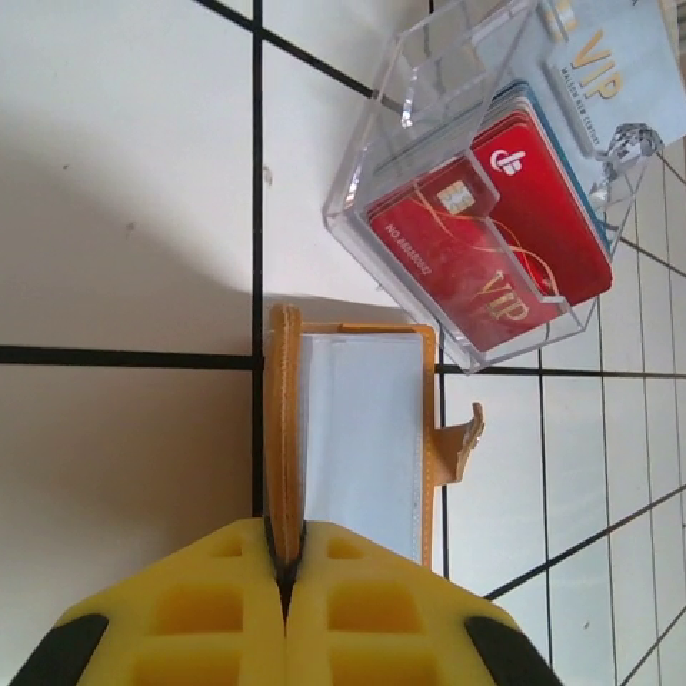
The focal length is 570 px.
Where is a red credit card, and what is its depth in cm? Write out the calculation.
Location: (430, 225)
Edges: (429, 293), (570, 184)
Span in pixels = sqrt((570 - 429)^2 + (293 - 184)^2) = 178 px
Physical span: about 5.7 cm
Distance = focal length * physical span / span in pixels = 570 * 5.7 / 178 = 18.3 cm
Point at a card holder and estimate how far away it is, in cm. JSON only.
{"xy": [358, 456], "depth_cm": 17.0}
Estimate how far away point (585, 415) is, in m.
0.342
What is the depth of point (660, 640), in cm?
42.9
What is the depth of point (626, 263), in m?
0.421
